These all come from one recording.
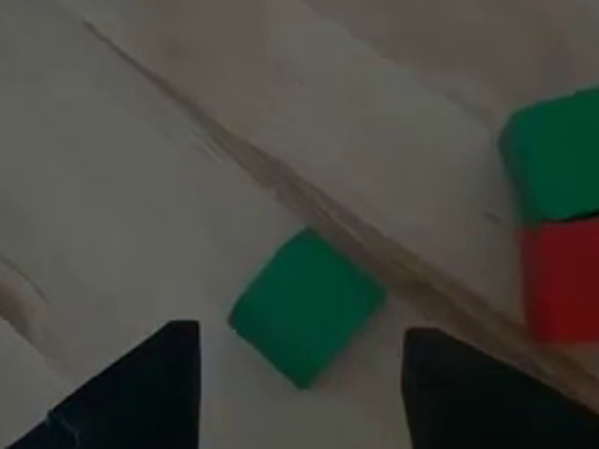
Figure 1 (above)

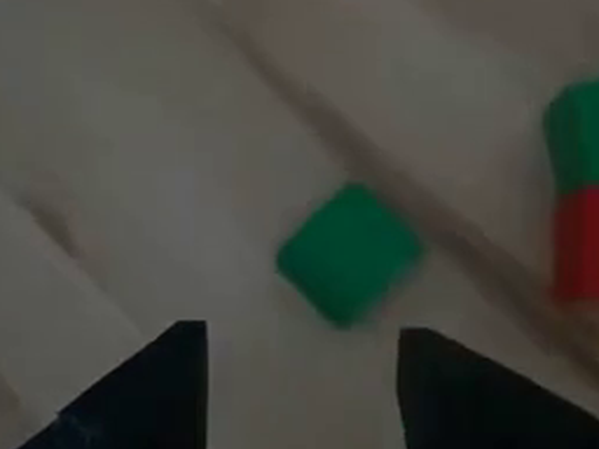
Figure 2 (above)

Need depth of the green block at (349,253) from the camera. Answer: 225 millimeters.
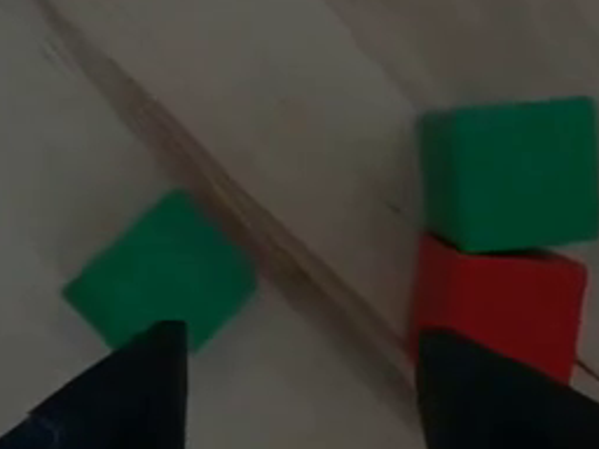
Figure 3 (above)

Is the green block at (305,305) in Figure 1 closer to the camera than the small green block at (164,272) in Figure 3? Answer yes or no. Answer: No.
